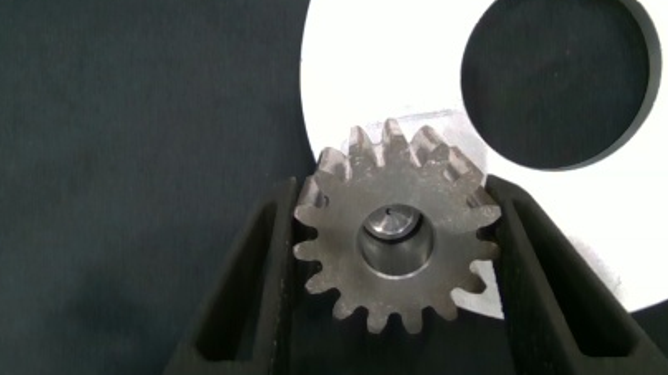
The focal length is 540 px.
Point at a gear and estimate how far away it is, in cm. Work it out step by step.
Position in the image: (422, 242)
Edge pixels: (311, 227), (485, 227)
Apparent size = 485 - 311 = 174 px
Physical size ≈ 3.4 cm
Depth = focal length × physical size / apparent size = 540 × 3.4 / 174 = 10.6 cm
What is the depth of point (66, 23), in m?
0.159
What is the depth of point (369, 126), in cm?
14.5
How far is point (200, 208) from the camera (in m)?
0.165
